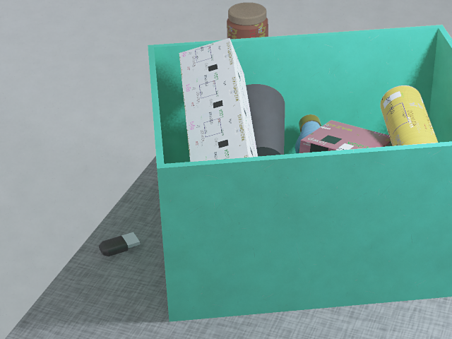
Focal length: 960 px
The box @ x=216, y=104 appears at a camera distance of 4 feet.
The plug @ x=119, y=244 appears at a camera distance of 4 feet.
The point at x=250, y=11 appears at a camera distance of 5 feet.
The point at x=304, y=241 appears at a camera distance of 4 feet.
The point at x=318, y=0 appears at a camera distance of 13 feet.
